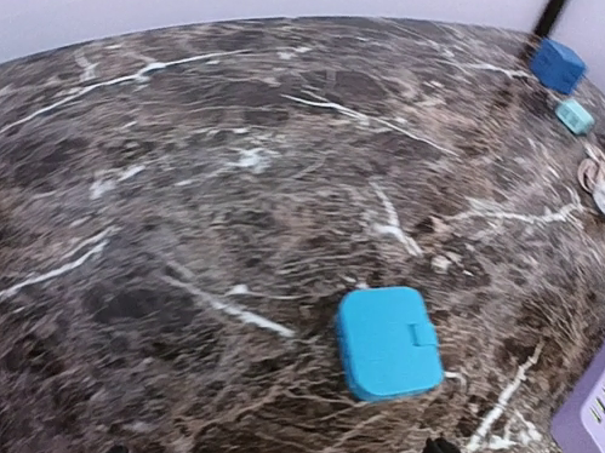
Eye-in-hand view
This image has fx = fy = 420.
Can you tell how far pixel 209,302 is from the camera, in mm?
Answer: 236 mm
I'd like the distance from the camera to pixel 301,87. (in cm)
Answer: 38.7 cm
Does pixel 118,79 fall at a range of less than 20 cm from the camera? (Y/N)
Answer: N
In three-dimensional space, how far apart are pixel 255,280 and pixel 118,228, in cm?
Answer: 9.8 cm
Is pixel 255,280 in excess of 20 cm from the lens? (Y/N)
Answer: Y
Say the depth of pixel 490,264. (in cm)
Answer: 29.6 cm
